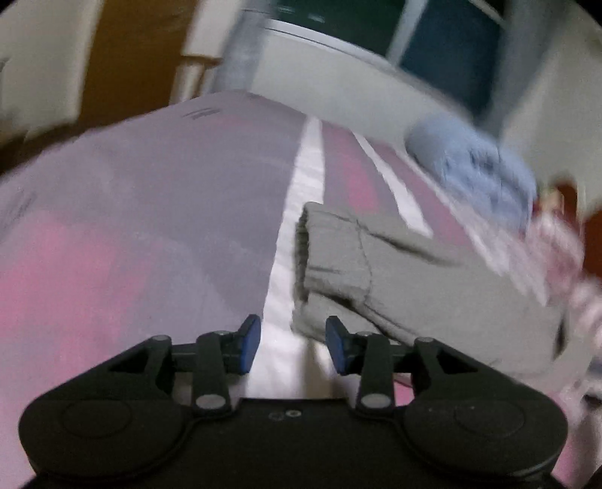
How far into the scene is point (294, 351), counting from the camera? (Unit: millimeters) 179
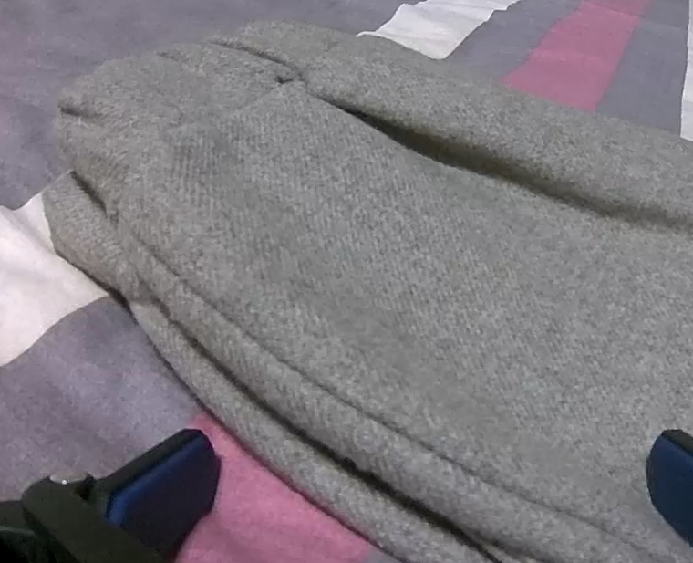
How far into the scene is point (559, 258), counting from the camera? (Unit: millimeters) 176
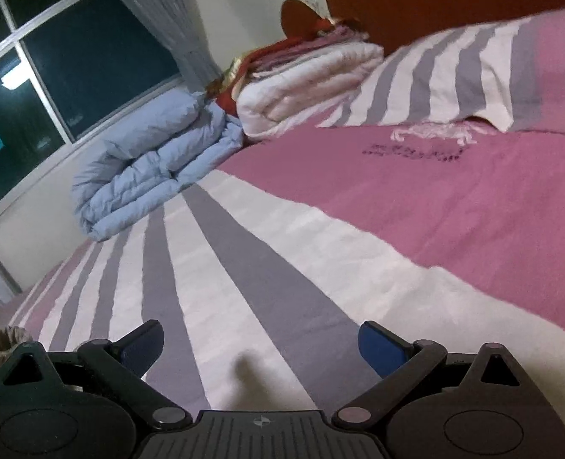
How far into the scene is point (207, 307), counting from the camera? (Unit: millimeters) 252
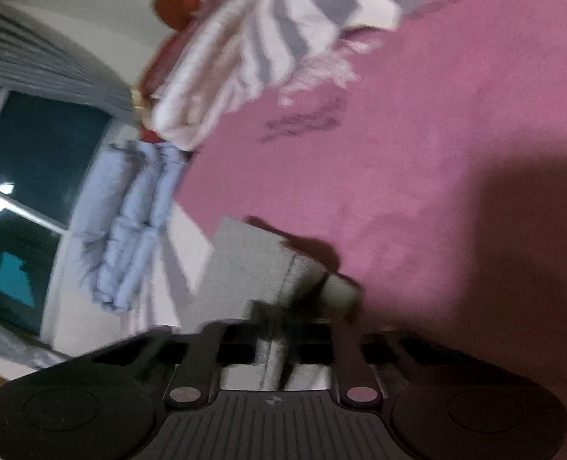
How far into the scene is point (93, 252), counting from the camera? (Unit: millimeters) 726
